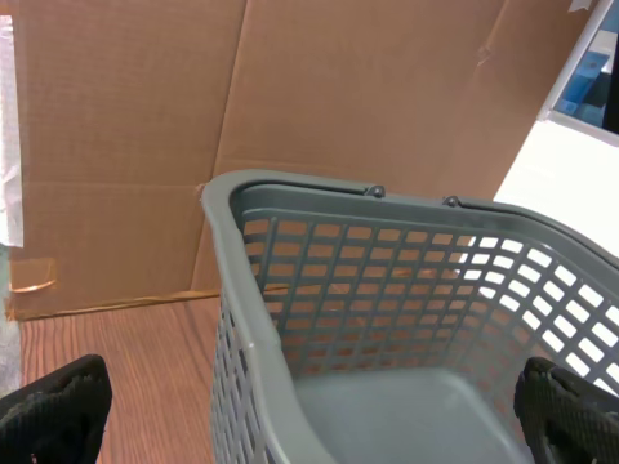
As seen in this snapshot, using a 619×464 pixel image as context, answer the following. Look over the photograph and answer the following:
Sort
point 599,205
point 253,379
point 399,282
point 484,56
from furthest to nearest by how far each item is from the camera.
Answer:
point 599,205, point 484,56, point 399,282, point 253,379

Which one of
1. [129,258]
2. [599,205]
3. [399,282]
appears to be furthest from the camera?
[599,205]

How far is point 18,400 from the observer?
71 millimetres

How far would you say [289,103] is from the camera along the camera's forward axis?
0.501m

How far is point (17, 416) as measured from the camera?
6.8 cm

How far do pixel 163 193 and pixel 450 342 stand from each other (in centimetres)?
41.1

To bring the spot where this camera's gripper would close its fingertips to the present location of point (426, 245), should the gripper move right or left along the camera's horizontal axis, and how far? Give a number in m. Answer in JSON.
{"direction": "right", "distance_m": 0.124}

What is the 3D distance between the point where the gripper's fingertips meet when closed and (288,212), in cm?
27.4

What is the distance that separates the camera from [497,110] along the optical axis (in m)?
0.668

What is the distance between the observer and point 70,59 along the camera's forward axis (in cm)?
38.2

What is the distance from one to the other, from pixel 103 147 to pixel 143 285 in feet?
0.647

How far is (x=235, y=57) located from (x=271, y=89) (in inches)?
2.20

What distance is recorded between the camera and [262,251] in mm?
378

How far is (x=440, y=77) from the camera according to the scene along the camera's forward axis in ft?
1.906

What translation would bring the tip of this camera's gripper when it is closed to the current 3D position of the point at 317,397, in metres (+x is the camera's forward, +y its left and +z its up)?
(0.386, -0.010, -0.157)

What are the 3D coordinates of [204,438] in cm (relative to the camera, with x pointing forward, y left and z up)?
(42.0, 10.6, -20.9)

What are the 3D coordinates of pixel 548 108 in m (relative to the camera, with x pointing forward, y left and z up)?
(0.737, -0.425, 0.219)

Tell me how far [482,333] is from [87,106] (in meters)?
0.523

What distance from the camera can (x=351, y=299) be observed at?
0.443 meters

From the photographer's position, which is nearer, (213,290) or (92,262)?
(92,262)

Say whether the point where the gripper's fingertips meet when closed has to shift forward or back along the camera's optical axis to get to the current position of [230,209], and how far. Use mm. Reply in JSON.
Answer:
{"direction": "forward", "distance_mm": 189}

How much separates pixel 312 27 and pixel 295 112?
0.097m

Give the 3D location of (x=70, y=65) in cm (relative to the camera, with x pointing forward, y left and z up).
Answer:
(38.4, 22.1, 15.4)

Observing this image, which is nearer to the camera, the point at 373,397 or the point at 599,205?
the point at 373,397

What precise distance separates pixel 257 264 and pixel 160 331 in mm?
223

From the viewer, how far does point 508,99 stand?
66.7 cm
